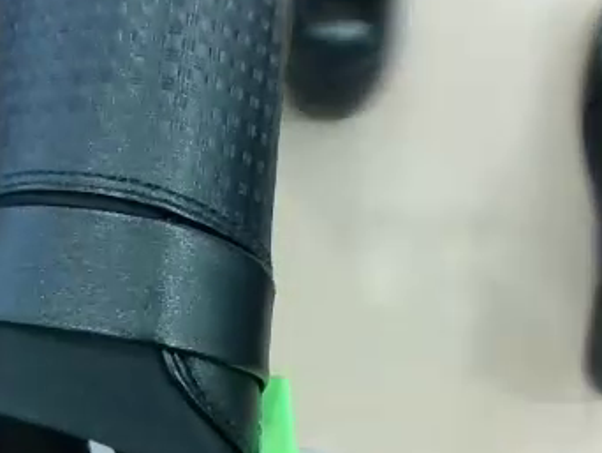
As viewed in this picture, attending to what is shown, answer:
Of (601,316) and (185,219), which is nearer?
(185,219)

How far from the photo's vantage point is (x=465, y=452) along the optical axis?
385 mm

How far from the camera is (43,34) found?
0.337 feet

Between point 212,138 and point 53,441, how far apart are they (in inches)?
2.66

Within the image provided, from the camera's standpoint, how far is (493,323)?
1.274 feet

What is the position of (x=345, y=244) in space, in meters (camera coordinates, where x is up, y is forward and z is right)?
(-0.011, 0.386, 0.027)

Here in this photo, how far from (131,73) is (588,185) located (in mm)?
366

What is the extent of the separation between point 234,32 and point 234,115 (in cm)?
1.6

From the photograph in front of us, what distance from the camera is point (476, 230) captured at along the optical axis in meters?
0.390

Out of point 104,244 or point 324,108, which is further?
point 324,108

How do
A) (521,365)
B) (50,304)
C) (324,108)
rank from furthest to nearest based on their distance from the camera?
1. (521,365)
2. (324,108)
3. (50,304)

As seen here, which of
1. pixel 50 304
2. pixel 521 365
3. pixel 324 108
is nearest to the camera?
pixel 50 304

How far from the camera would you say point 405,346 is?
0.385 metres

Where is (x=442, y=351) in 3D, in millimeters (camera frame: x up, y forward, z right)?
(-77, 386, 89)

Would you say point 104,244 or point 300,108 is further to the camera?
point 300,108

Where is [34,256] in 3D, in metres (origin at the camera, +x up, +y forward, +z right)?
(-0.005, 0.092, -0.041)

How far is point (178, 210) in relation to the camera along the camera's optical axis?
100 mm

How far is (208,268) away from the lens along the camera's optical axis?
0.102 metres

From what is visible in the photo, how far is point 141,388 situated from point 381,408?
31.2cm

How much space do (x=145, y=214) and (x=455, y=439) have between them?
341mm

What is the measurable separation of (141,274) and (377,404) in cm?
31.4

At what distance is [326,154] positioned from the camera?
38.7cm

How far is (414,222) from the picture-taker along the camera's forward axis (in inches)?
15.28
